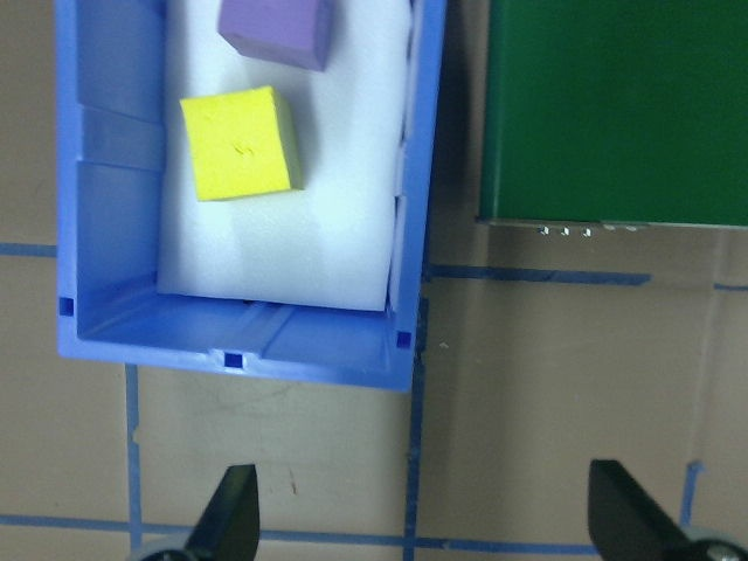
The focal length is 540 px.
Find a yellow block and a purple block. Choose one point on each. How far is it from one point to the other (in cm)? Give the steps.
Yellow block: pixel (240, 143), depth ~ 33.8 cm
Purple block: pixel (275, 26), depth ~ 33.3 cm
Offset in the image plane ~ 7.4 cm
Depth offset = 33.8 - 33.3 = 0.5 cm
Total distance = sqrt(offset in the image plane**2 + depth offset**2) = sqrt(7.4**2 + 0.5**2) = 7.4 cm
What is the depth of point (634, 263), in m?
0.43
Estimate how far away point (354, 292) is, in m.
0.40
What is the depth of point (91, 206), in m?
0.32
